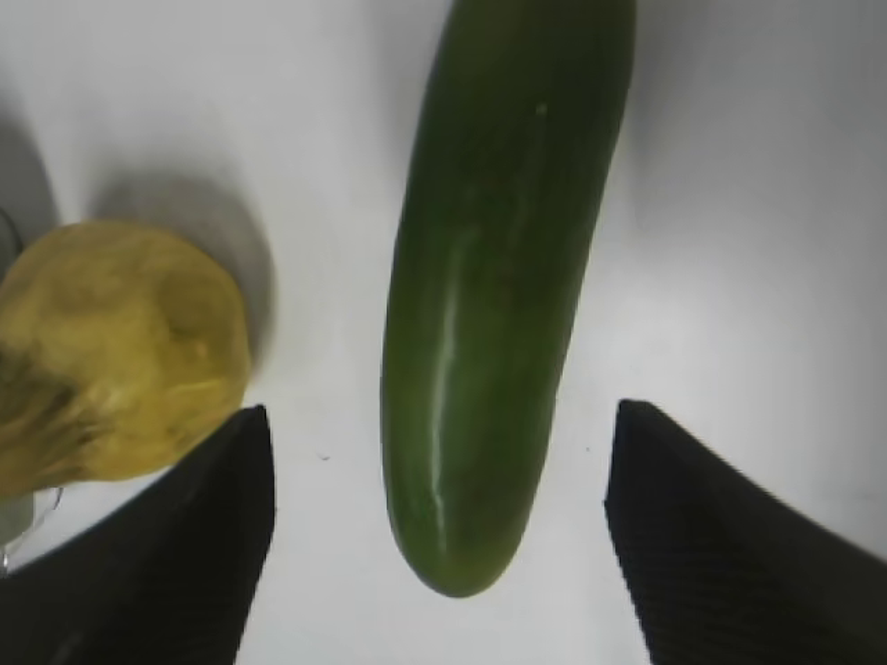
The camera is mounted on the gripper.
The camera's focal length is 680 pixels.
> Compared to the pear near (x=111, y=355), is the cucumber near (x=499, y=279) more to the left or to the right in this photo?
right
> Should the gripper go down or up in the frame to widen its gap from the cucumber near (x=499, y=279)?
down
